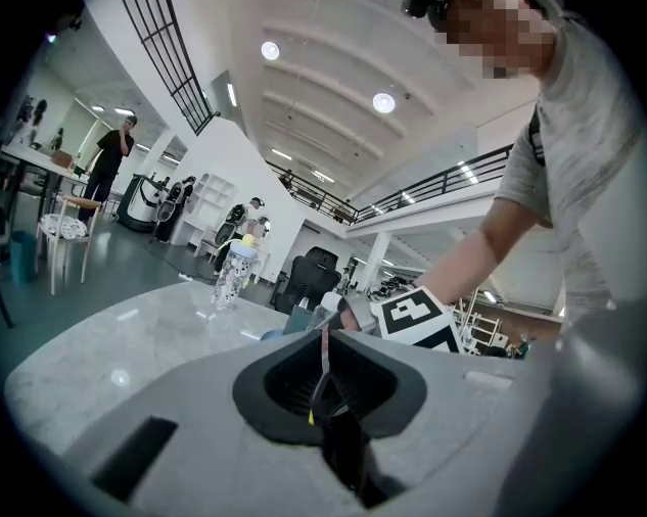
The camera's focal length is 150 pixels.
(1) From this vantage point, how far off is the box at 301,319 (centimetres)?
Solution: 38.8 cm
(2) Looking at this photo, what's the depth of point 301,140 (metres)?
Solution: 5.198 m
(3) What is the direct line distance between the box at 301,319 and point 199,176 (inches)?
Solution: 175.1 in
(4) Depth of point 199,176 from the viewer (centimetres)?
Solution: 289.0 cm
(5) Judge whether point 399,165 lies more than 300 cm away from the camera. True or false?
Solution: true
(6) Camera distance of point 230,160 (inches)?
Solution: 123.2 in
